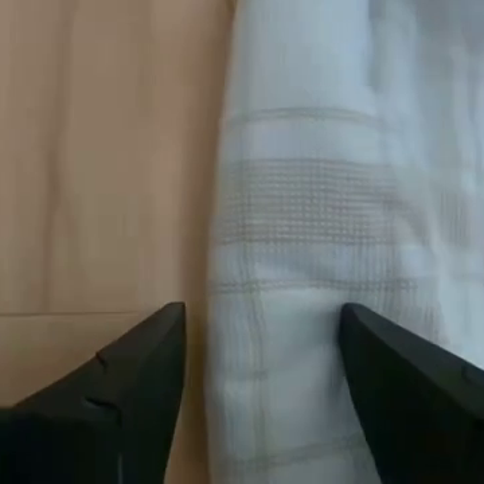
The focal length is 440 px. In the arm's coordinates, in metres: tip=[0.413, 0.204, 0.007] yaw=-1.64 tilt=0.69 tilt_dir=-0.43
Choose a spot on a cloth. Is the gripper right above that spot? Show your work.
Cloth: at (437, 141)
Going straight down, the gripper lands at: (267, 318)
Error right in the image ≈ 0.062 m
Error up in the image ≈ 0.059 m
Image right, in the arm's axes = (cos(yaw), sin(yaw)) = (cos(-1.64), sin(-1.64)) = (-0.069, -0.998)
Image up, in the arm's axes = (-sin(yaw), cos(yaw)) = (0.998, -0.069)
Move = error right · image right + error up · image up = 0.062 · (-0.069, -0.998) + 0.059 · (0.998, -0.069) = (0.055, -0.066) m
Goal = tip + move = (0.413, 0.204) + (0.055, -0.066) = (0.468, 0.138) m
Length of the move = √(0.055² + (-0.066)²) = 0.086 m
Lined up (within 0.02 m)? 0.086 ≥ 0.02, so no
